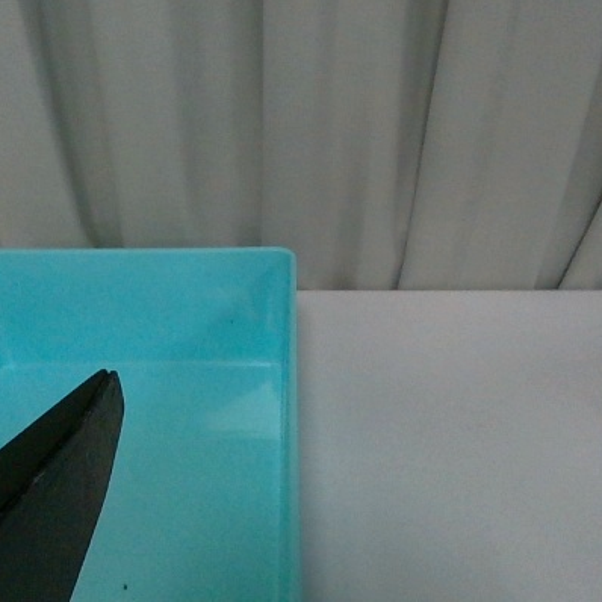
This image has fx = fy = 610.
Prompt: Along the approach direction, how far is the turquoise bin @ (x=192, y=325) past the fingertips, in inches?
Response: 11.4 in

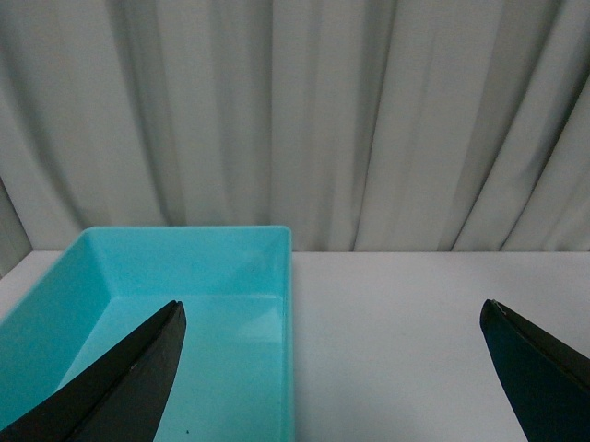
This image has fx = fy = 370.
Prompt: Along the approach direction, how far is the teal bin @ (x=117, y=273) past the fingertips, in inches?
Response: 11.4 in

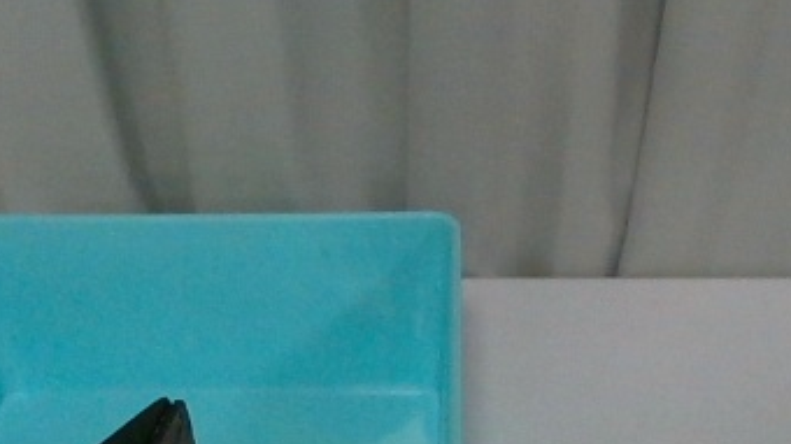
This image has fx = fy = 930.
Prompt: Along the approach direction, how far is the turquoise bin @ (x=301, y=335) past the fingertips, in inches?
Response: 11.4 in

